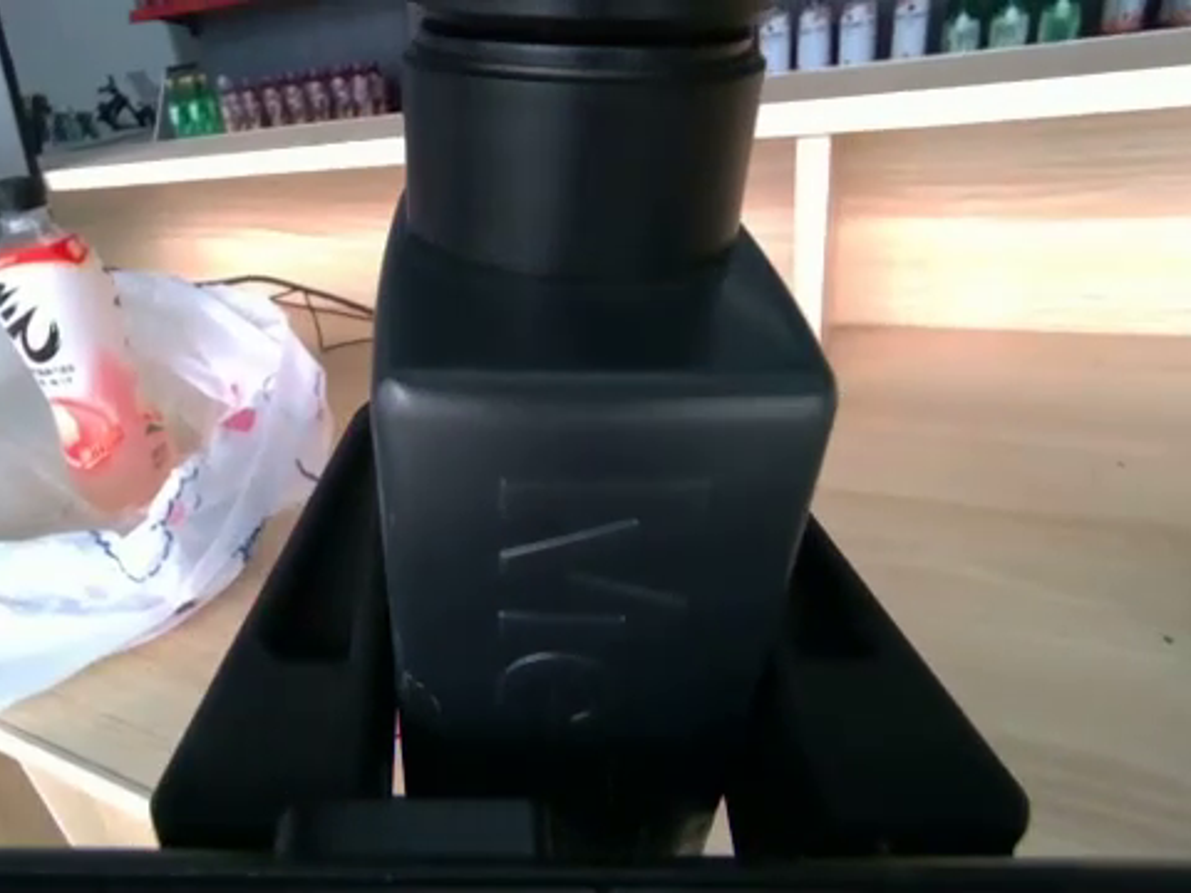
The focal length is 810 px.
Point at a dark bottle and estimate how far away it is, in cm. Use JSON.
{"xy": [604, 395], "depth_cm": 6.0}
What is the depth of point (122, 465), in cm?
52.1
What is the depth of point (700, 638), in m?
0.073
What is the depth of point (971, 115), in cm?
42.5
